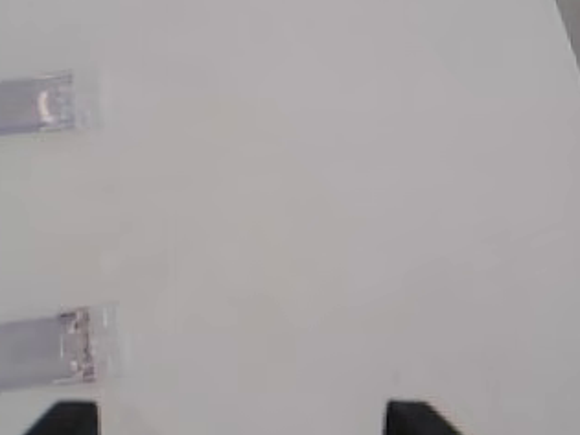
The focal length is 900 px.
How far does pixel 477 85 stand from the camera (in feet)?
1.737

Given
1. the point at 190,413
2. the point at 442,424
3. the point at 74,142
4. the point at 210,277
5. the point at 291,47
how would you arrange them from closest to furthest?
the point at 442,424, the point at 190,413, the point at 210,277, the point at 74,142, the point at 291,47

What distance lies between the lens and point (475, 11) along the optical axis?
55.5cm

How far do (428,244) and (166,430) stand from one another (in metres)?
0.168

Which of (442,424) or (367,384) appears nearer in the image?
(442,424)

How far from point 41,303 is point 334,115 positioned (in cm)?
19.3

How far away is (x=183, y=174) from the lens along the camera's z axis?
490 millimetres

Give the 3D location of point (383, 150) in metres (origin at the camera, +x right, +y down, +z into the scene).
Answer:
(0.052, -0.037, 0.504)

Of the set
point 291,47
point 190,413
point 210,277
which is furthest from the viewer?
point 291,47

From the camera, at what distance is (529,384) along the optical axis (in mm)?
445

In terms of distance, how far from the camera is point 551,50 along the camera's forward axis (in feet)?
1.785

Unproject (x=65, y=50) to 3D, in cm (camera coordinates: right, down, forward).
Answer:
(-13.1, -9.7, 52.5)

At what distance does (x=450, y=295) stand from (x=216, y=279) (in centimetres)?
12.0

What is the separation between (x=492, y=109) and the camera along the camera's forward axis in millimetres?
521

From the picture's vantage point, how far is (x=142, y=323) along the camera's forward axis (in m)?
0.448

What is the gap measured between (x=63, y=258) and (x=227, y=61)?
0.153 metres

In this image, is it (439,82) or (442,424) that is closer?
(442,424)

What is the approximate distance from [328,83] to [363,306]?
139 millimetres

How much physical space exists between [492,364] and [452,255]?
0.061 metres

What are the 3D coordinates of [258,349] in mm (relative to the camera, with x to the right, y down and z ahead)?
(-16, 66, 445)

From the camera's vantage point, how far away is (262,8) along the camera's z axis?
21.58 inches

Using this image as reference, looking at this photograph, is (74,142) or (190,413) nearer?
(190,413)

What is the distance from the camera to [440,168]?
0.501 m
